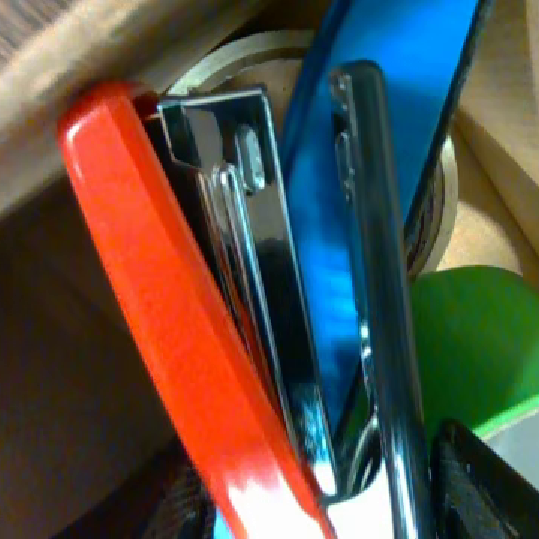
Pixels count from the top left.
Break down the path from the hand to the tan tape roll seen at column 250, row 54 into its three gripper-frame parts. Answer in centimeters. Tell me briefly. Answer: Head 2.0 cm to the left, 6.7 cm up and 6.3 cm forward.
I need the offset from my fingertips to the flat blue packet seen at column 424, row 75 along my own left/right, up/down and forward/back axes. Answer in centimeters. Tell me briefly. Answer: Head 1.5 cm to the right, 6.6 cm up and 1.0 cm forward.
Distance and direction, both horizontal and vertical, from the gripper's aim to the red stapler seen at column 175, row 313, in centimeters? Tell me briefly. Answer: Shift it 1.9 cm to the left and 4.0 cm up.
